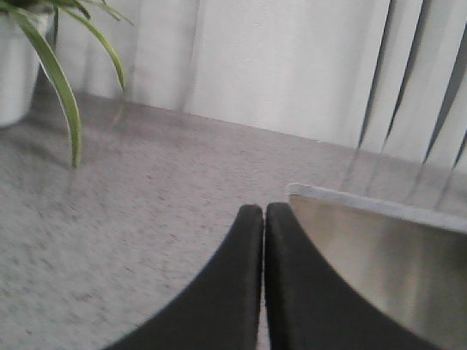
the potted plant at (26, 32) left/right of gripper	left
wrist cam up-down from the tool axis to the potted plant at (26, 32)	1 centimeter up
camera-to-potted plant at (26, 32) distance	39 centimeters
